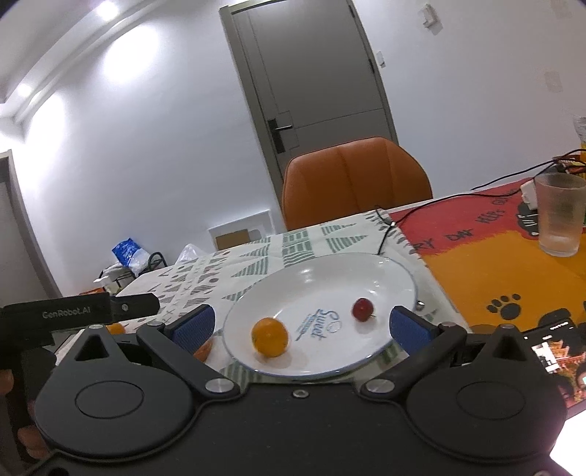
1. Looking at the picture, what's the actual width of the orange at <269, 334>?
0.035m
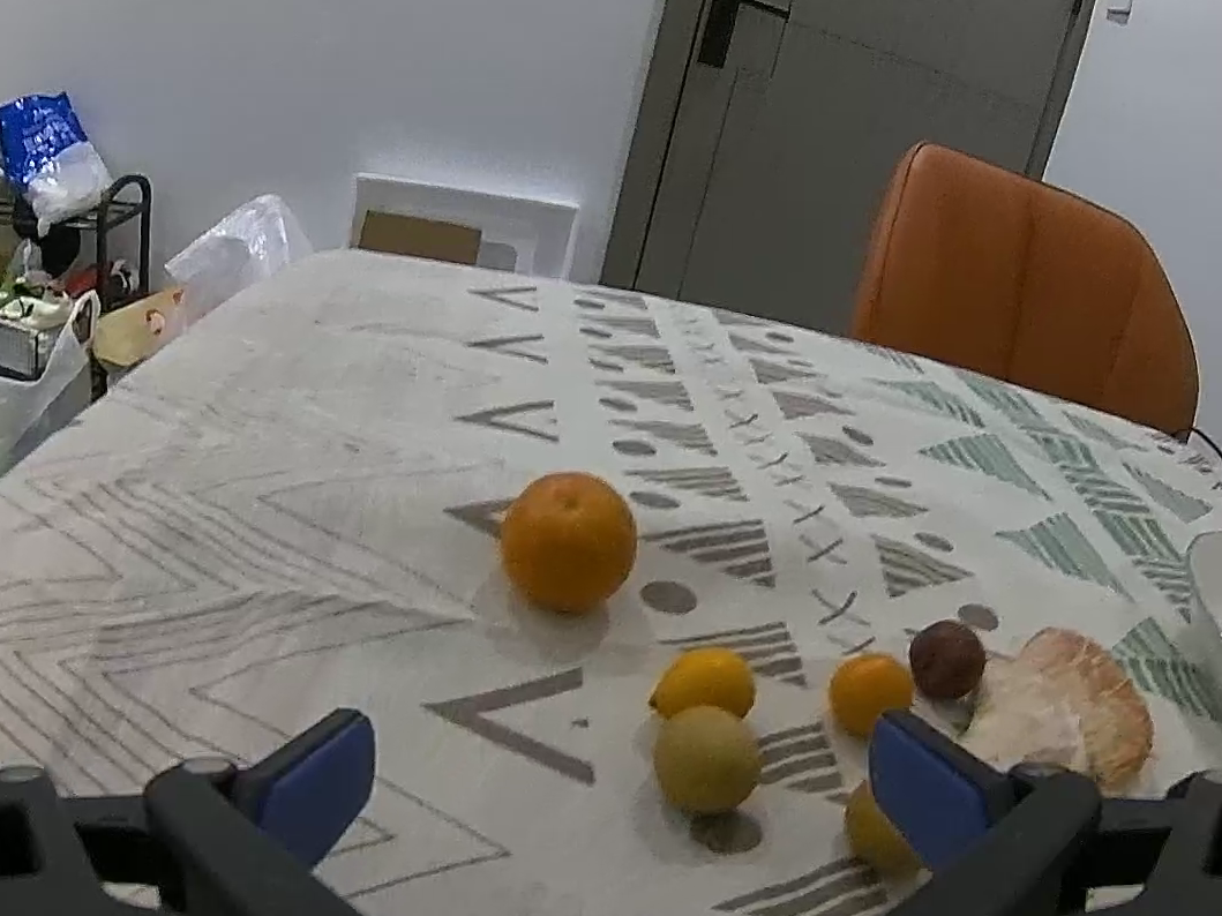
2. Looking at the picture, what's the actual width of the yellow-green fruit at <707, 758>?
0.026m
